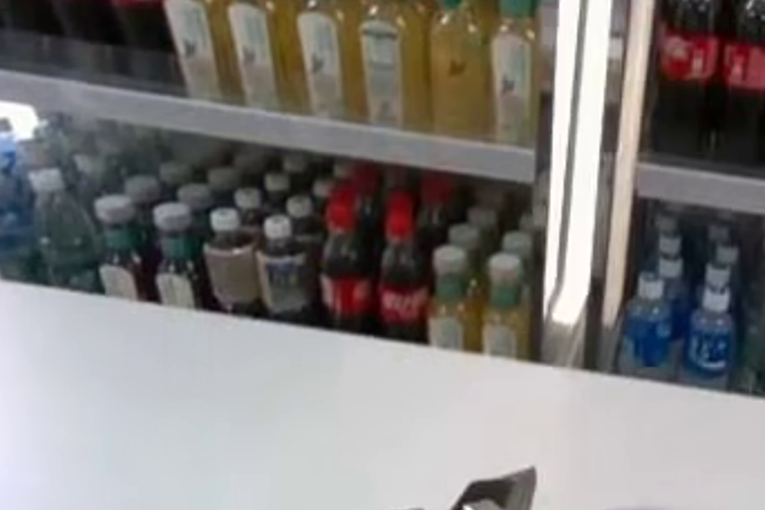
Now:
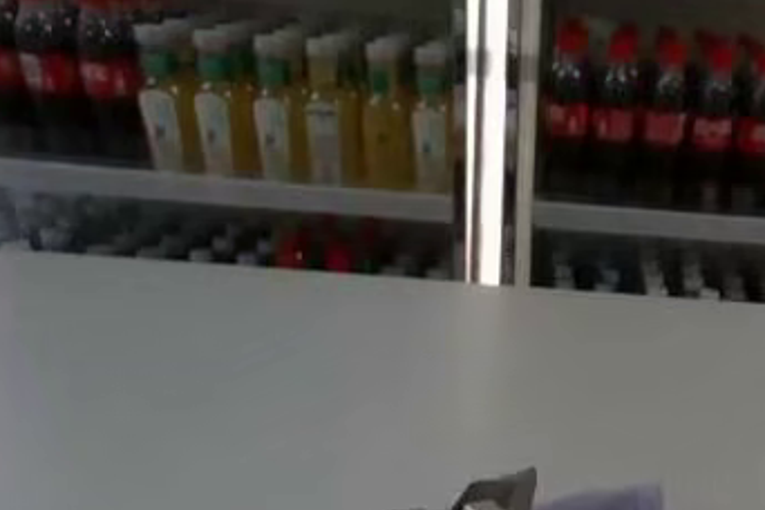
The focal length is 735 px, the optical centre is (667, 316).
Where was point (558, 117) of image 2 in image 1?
[678, 53]
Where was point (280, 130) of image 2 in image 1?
[330, 54]
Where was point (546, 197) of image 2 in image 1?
[653, 159]
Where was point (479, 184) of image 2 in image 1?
[571, 135]
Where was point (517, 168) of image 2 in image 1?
[620, 118]
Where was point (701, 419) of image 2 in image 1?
out of view
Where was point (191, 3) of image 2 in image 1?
out of view
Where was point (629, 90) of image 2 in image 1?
out of view
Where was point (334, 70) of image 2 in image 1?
out of view
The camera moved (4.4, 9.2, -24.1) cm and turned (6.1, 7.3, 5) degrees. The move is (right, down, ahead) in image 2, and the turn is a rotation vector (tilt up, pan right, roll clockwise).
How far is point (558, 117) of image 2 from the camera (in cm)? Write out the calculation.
Match in image 1: (678, 53)
Lens distortion: small
Corrected for the turn = (678, 53) rotated by (-6.1, -7.3, -5) degrees = (566, 141)
Parallax in y = 141 - 117 = 24 px
Pixels from centre = 141 - 316 = -175 px
Depth = (focal length * move down - pixels from centre * move ahead) / parallax = (735 * 9.2 - (-175) * (-24.1)) / 24 = (6762 - 4217.5) / 24 = 2544.5 / 24 = 106.0 cm
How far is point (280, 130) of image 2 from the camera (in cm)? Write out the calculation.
Match in image 1: (330, 54)
Lens distortion: small
Corrected for the turn = (330, 54) rotated by (-6.1, -7.3, -5) degrees = (202, 159)
Parallax in x = 202 - 280 = -78 px
Pixels from centre = 202 - 667 = -465 px
Depth = (focal length * move right - pixels from centre * move ahead) / parallax = (735 * 4.4 - (-465) * (-24.1)) / (-78) = (3234 - 11206.5) / (-78) = -7972.5 / (-78) = 102.2 cm
